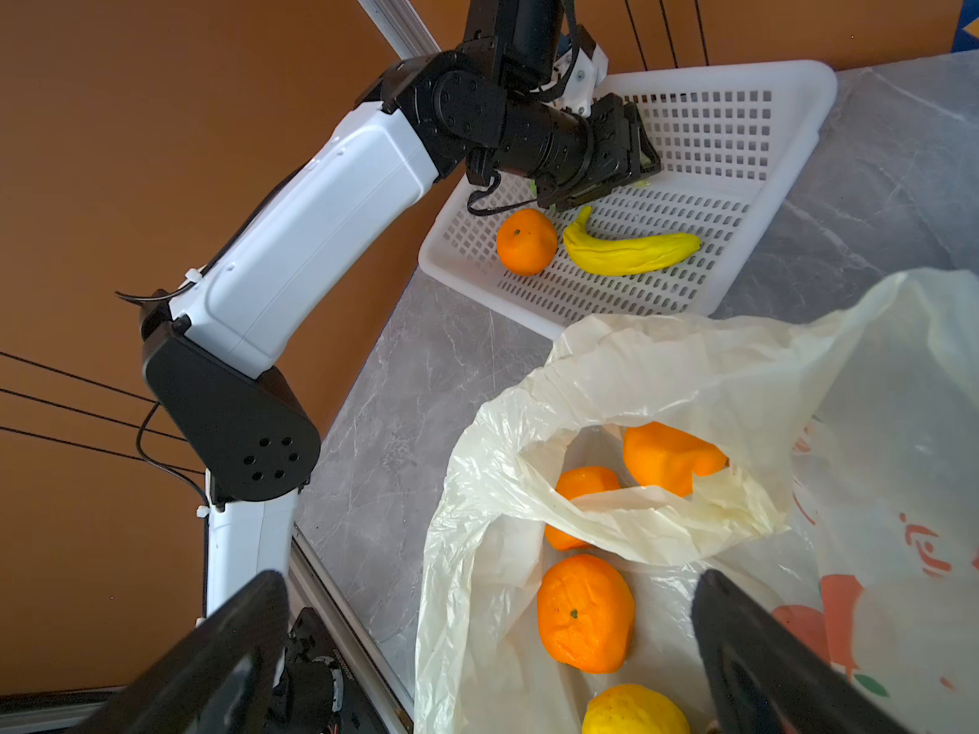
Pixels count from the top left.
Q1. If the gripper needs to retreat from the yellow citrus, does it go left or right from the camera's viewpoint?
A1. left

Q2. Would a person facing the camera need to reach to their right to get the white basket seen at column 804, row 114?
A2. no

